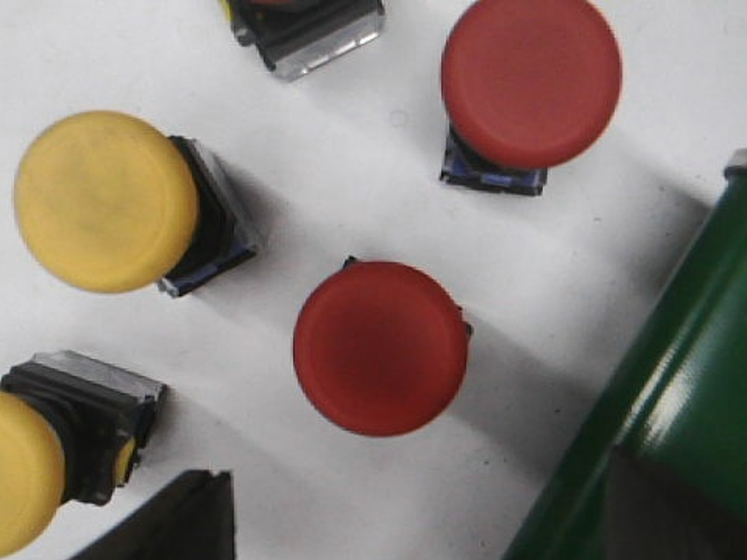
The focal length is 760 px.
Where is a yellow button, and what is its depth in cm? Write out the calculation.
Pixel: (106, 194)
Endpoints: (64, 119), (146, 284)
Apparent span = √((146 - 64)² + (284 - 119)²) = 184 px
Actual span ≈ 3.8 cm
Distance = focal length · actual span / apparent span = 760 · 3.8 / 184 = 15.7 cm
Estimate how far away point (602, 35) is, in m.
0.162
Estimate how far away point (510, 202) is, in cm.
23.8
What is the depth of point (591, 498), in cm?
17.6
